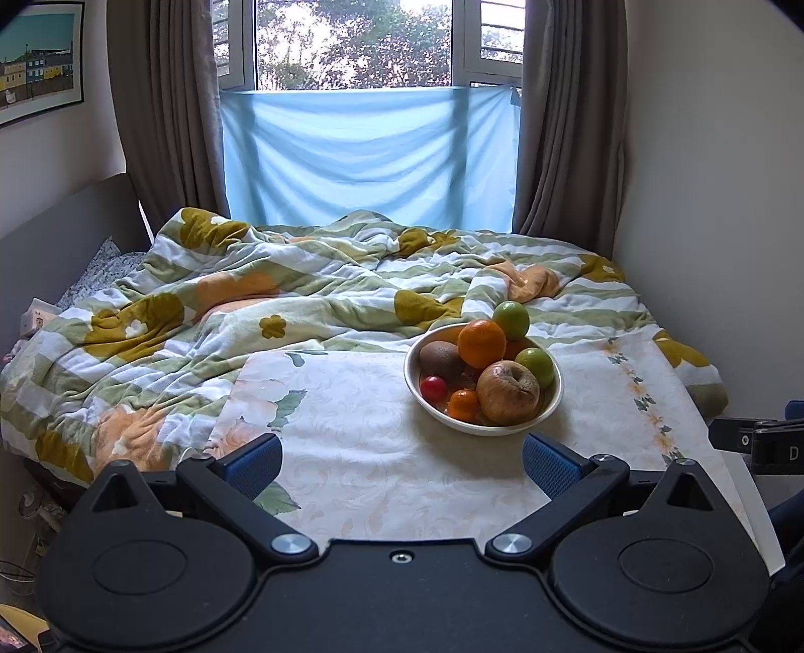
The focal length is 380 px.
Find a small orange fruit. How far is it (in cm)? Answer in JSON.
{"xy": [463, 404], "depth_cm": 39.6}
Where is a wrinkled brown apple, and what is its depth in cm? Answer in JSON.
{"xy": [508, 392], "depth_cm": 37.1}
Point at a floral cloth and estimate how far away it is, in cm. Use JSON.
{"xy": [351, 452], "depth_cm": 38.7}
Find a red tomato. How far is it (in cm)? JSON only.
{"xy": [433, 388], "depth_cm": 42.7}
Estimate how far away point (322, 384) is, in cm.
47.0
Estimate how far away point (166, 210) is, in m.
1.32
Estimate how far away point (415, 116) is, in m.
1.32
